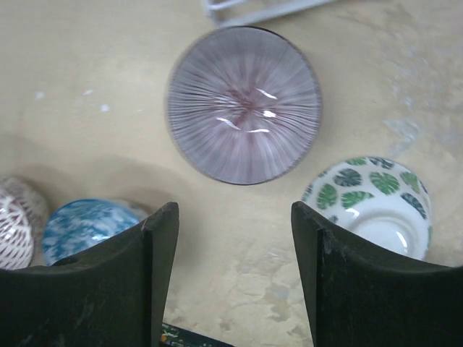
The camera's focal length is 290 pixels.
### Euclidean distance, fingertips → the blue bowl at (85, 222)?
15.2 cm away.

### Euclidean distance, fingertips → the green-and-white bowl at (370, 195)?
13.1 cm away.

